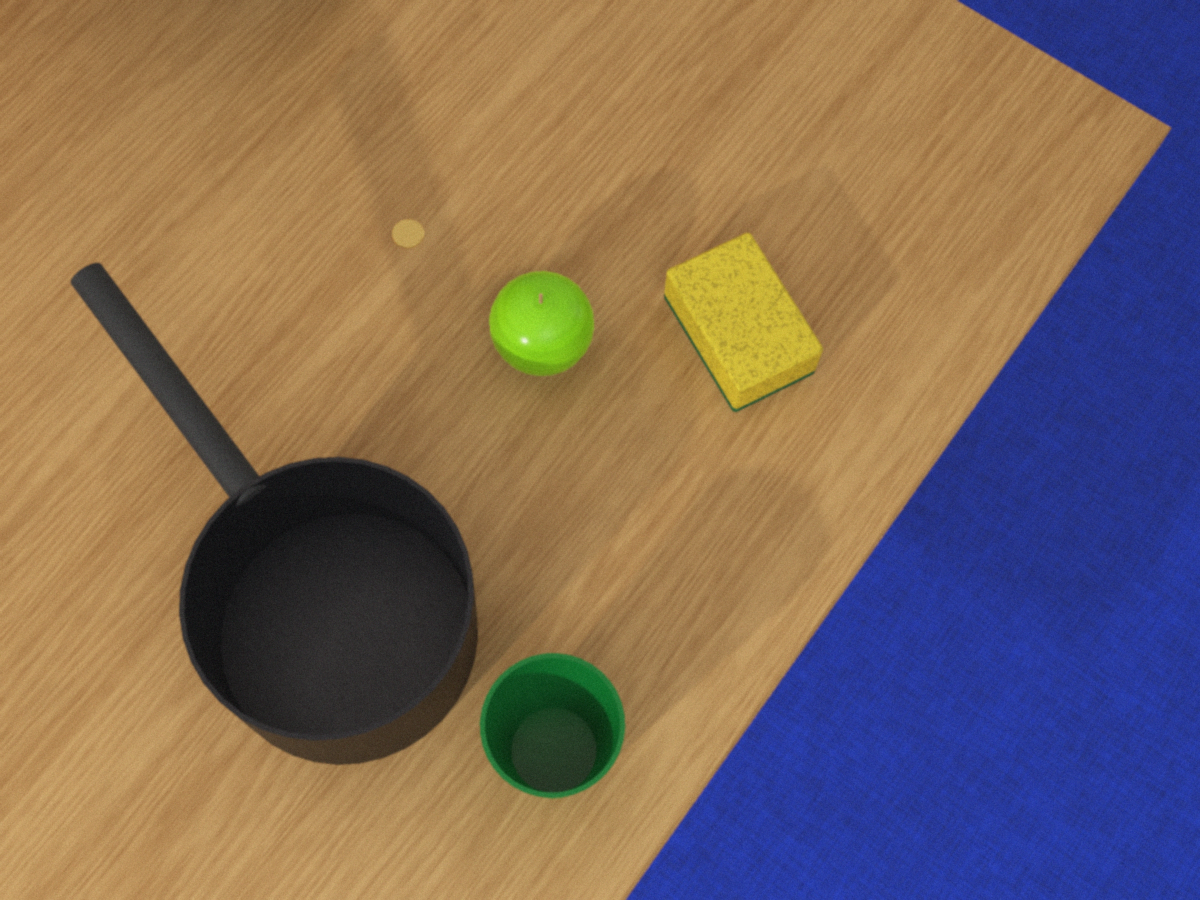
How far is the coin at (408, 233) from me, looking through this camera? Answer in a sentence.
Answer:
From where the picture was taken, the coin at (408, 233) is about 110.1 cm away.
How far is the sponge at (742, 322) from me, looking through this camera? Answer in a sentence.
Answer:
From where the picture was taken, the sponge at (742, 322) is about 103.9 cm away.
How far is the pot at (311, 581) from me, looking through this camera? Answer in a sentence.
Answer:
From where the picture was taken, the pot at (311, 581) is about 100.7 cm away.
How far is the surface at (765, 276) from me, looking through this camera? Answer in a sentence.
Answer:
From where the picture was taken, the surface at (765, 276) is about 105.2 cm away.
